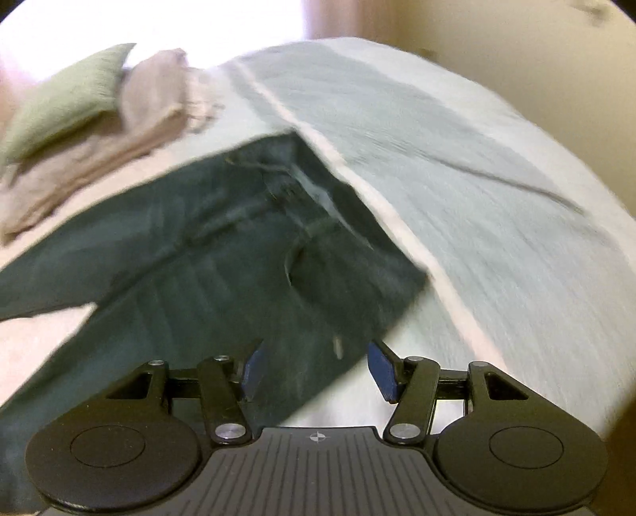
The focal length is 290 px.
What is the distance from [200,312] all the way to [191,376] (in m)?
0.227

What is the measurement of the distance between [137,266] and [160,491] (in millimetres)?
393

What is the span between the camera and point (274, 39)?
1303 millimetres

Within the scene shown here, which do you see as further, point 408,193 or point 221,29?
point 221,29

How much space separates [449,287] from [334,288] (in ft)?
0.423

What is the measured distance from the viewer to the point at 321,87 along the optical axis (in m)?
0.647

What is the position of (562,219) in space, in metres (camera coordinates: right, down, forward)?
(0.382, -0.077, 0.329)

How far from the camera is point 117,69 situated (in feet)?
1.777

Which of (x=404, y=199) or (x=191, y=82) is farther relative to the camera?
(x=191, y=82)

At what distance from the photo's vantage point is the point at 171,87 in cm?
55.6

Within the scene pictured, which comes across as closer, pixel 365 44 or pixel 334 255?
pixel 334 255

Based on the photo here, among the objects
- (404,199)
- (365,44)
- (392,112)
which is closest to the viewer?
(404,199)

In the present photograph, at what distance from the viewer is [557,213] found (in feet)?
1.103

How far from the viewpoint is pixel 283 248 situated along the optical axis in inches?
13.22

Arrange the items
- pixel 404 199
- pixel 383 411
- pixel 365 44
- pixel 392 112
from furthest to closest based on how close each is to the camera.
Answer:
pixel 365 44
pixel 392 112
pixel 404 199
pixel 383 411

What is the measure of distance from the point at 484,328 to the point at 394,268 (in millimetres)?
120

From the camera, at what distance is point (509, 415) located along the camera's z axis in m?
0.054

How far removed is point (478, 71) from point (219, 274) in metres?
1.948

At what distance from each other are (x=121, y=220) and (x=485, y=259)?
0.567 meters

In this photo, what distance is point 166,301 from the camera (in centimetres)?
31.2

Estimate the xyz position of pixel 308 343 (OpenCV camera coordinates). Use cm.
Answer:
(-0.1, 6.9, 27.4)

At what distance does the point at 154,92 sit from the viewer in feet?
1.790

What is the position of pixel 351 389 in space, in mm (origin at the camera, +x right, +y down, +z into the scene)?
(37, 109, 256)
